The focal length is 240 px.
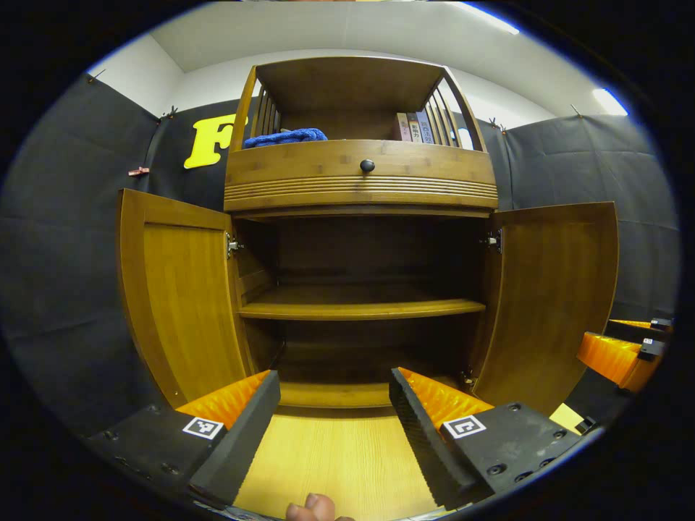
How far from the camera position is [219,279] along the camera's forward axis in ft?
1.21

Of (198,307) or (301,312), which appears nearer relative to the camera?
(198,307)

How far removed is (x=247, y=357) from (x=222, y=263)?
25.8 cm

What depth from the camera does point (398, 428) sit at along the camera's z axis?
0.46 meters

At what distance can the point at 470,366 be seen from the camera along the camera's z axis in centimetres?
47.3

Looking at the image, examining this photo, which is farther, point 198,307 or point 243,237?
point 243,237

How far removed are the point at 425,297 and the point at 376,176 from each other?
0.35m

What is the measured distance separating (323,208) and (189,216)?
0.24 meters

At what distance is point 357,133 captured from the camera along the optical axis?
0.78 m

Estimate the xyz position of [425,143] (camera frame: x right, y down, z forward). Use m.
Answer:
(0.162, -0.270, 0.398)

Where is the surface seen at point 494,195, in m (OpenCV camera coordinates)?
(0.318, -0.159, 0.407)

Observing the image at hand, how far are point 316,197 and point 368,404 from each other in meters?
0.58

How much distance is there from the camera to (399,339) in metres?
0.83

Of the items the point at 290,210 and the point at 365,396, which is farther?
the point at 365,396

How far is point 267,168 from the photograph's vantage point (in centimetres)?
39.8

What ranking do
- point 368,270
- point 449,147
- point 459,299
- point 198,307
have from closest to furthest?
point 198,307, point 449,147, point 459,299, point 368,270

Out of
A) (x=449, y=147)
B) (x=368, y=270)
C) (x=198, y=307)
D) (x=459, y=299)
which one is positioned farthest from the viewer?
(x=368, y=270)

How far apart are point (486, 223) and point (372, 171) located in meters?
0.28

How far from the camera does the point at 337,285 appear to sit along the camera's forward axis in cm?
74.1

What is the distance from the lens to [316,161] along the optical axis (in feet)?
1.31

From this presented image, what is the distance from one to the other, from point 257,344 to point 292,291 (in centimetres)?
20.9

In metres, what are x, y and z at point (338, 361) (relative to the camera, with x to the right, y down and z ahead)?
(-0.027, 0.396, 0.731)

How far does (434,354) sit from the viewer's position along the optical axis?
725 millimetres
